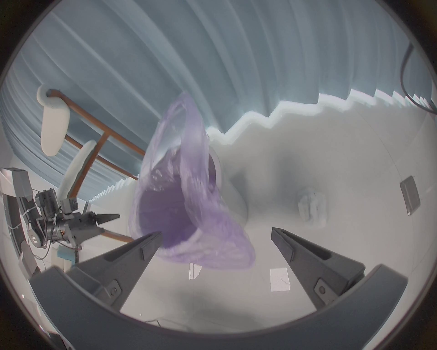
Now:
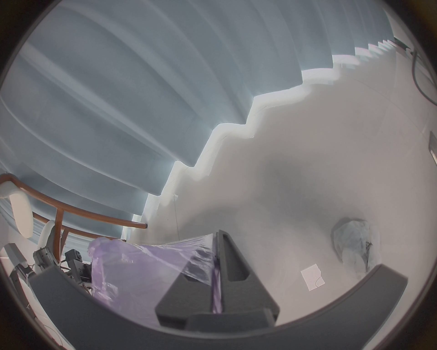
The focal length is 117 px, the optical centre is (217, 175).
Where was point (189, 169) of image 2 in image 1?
[220, 134]
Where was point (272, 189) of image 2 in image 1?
[271, 159]
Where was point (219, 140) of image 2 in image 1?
[247, 122]
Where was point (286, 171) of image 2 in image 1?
[282, 152]
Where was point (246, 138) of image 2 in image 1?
[265, 126]
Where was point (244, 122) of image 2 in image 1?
[268, 116]
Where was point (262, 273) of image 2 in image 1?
[251, 204]
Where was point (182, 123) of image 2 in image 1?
[227, 102]
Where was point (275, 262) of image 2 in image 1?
[260, 199]
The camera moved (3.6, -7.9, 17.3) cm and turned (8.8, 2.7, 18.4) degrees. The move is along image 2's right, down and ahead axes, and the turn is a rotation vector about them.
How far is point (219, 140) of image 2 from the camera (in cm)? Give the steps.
In image 1: (247, 122)
Lens distortion: small
Corrected for the turn = (247, 122) rotated by (-8.8, -2.7, -18.4) degrees = (225, 137)
Shift in x = 225 − 219 = 6 px, too small to triangulate
Estimated depth ≈ 40.9 cm
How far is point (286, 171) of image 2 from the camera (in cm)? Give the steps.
In image 1: (282, 152)
Lens distortion: too large to triangulate
Estimated depth ≈ 23.6 cm
